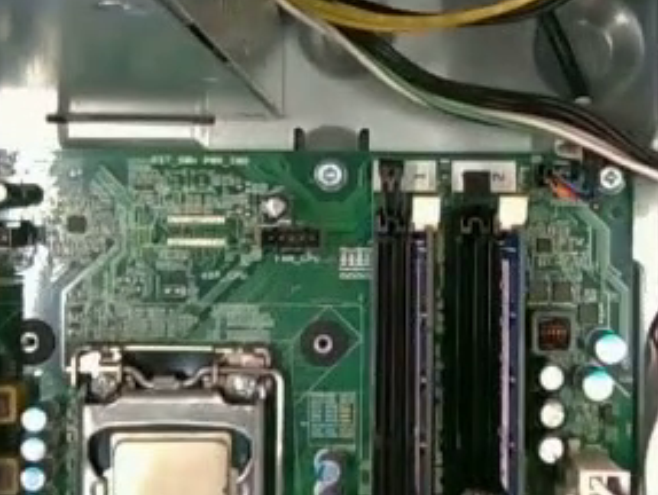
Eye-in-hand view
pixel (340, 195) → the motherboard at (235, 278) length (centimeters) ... 3.5
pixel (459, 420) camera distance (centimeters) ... 23.0
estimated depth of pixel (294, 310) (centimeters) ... 23.7
